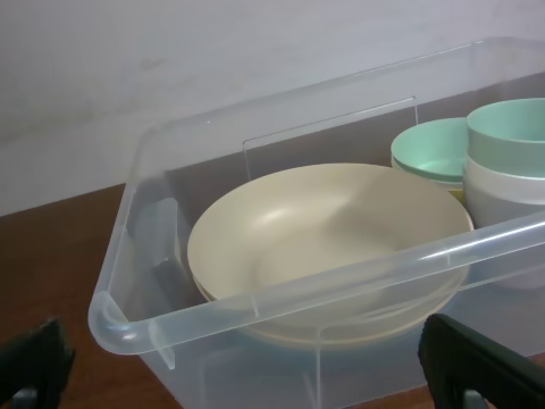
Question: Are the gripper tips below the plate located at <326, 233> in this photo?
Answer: Yes

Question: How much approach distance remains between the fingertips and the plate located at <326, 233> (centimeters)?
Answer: 22.5 cm

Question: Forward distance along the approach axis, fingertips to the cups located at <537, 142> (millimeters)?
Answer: 130 mm

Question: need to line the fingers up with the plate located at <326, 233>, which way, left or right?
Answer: Right

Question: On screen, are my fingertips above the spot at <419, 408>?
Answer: Yes

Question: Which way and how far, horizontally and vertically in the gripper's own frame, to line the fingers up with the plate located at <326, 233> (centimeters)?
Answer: Right by 7.1 cm, then down by 10.1 cm

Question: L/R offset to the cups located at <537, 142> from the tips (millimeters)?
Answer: Right by 163 mm

